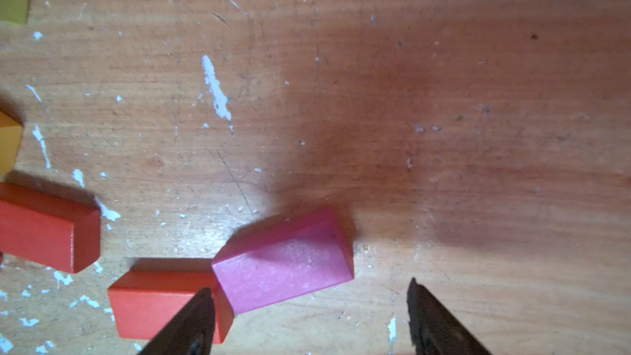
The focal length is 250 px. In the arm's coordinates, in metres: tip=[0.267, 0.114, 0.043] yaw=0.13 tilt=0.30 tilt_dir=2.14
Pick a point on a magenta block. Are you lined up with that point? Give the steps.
Magenta block: pixel (283, 262)
Where the gripper would land: (318, 274)
Error right in the picture ≈ -0.016 m
Error up in the picture ≈ 0.003 m
Picture right, in the arm's axes = (cos(yaw), sin(yaw)) = (cos(0.13), sin(0.13)) = (0.992, 0.130)
Picture up, in the arm's axes = (-sin(yaw), cos(yaw)) = (-0.130, 0.992)
Move = error right × picture right + error up × picture up = -0.016 × (0.992, 0.130) + 0.003 × (-0.130, 0.992) = (-0.016, 0.001) m
New position = tip + move = (0.267, 0.114) + (-0.016, 0.001) = (0.251, 0.115) m
Length of the move = √((-0.016)² + 0.001²) = 0.016 m
Lined up (within 0.02 m)? 0.016 < 0.02, so yes
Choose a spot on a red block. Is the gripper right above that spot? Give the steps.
Red block: pixel (27, 223)
Where the gripper would land: (318, 274)
Error right in the picture ≈ -0.146 m
Error up in the picture ≈ 0.012 m
Picture right, in the arm's axes = (cos(yaw), sin(yaw)) = (cos(0.13), sin(0.13)) = (0.992, 0.130)
Picture up, in the arm's axes = (-sin(yaw), cos(yaw)) = (-0.130, 0.992)
Move = error right × picture right + error up × picture up = -0.146 × (0.992, 0.130) + 0.012 × (-0.130, 0.992) = (-0.146, -0.007) m
New position = tip + move = (0.267, 0.114) + (-0.146, -0.007) = (0.121, 0.107) m
Length of the move = √((-0.146)² + (-0.007)²) = 0.146 m
Lined up (within 0.02 m)? 0.146 ≥ 0.02, so no
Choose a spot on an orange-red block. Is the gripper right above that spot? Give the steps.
Orange-red block: pixel (147, 295)
Where the gripper would land: (318, 274)
Error right in the picture ≈ -0.085 m
Error up in the picture ≈ -0.020 m
Picture right, in the arm's axes = (cos(yaw), sin(yaw)) = (cos(0.13), sin(0.13)) = (0.992, 0.130)
Picture up, in the arm's axes = (-sin(yaw), cos(yaw)) = (-0.130, 0.992)
Move = error right × picture right + error up × picture up = -0.085 × (0.992, 0.130) + (-0.020) × (-0.130, 0.992) = (-0.082, -0.031) m
New position = tip + move = (0.267, 0.114) + (-0.082, -0.031) = (0.185, 0.083) m
Length of the move = √((-0.082)² + (-0.031)²) = 0.088 m
Lined up (within 0.02 m)? 0.088 ≥ 0.02, so no
